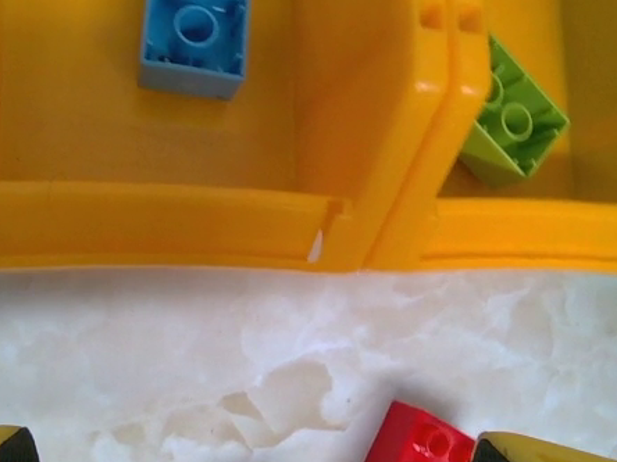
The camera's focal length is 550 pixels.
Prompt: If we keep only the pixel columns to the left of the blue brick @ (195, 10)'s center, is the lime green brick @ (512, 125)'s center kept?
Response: no

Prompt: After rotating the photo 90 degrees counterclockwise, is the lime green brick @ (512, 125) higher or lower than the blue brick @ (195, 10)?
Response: higher

